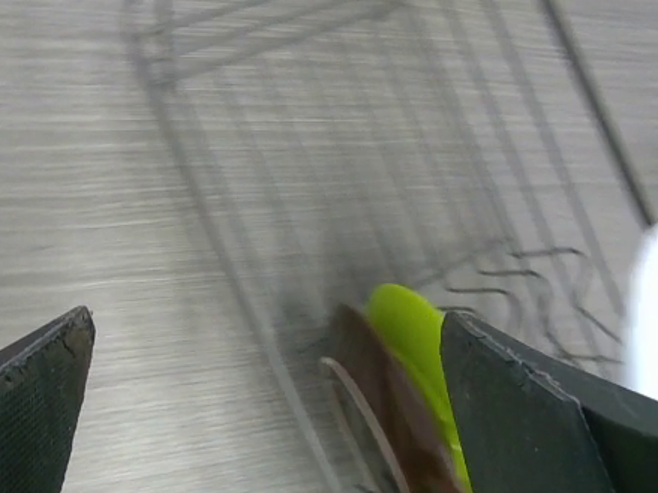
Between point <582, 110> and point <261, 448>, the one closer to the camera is point <261, 448>.
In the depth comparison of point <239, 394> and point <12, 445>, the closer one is point <12, 445>.
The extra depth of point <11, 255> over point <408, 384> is 6 cm.
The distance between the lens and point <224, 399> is 37 cm.
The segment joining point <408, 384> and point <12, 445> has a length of 20 cm.
